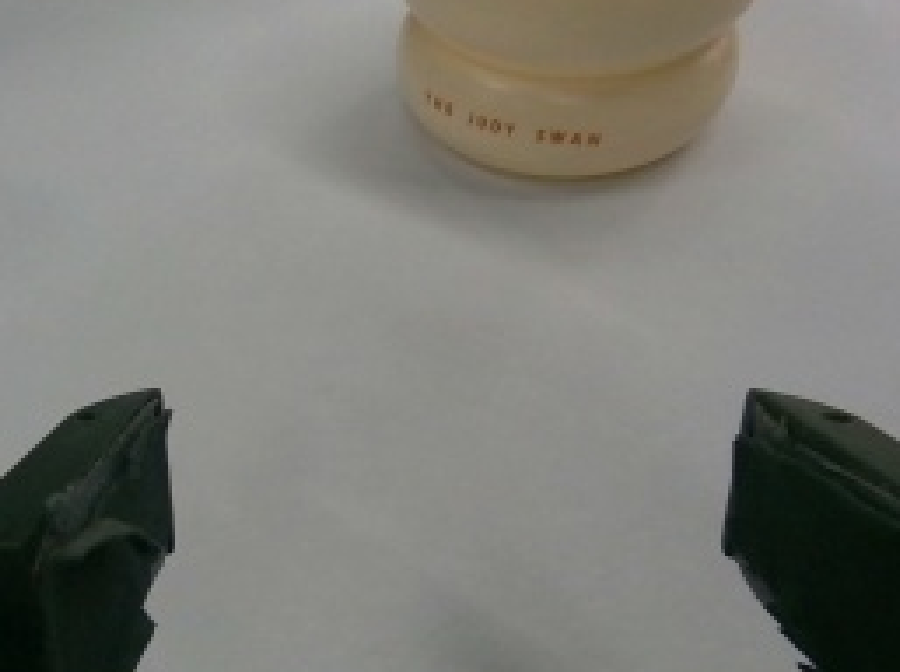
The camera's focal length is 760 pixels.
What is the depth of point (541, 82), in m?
0.20
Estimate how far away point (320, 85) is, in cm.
27.3
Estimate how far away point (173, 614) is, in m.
0.16
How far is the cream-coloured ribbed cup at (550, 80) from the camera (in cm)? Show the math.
True size ~ 9.4 cm
Opposite edges: (400, 80), (730, 80)
Size in pixels = 730 - 400 = 330 px
Depth = focal length * true size / size in pixels = 760 * 9.4 / 330 = 21.6 cm
